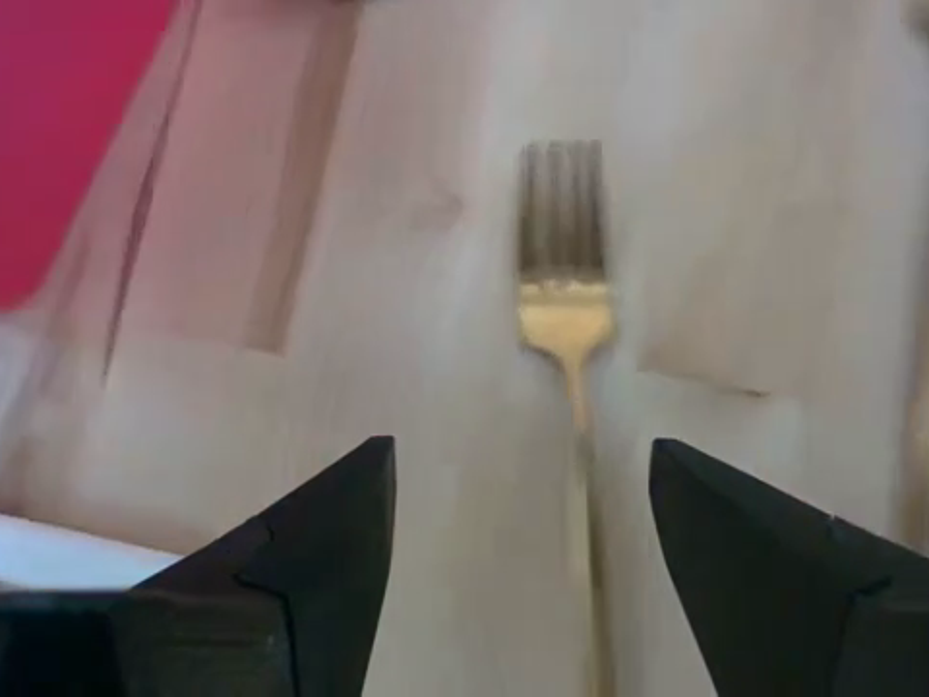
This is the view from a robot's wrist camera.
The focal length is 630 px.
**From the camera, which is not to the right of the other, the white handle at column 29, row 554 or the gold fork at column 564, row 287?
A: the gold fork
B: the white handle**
B

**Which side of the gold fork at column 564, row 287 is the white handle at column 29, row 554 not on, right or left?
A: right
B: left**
A

